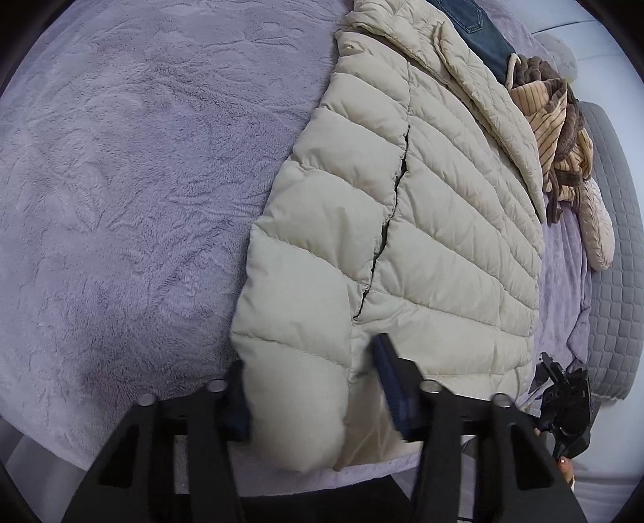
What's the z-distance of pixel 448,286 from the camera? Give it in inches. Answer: Roughly 5.4 inches.
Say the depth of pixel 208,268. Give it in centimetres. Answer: It's roughly 10.2 centimetres from the lens.
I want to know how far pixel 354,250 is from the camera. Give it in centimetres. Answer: Around 10.7 centimetres.
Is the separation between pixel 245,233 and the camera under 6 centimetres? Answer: no
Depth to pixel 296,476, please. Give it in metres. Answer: It's roughly 0.108 metres from the lens.
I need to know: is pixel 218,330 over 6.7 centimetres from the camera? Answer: yes
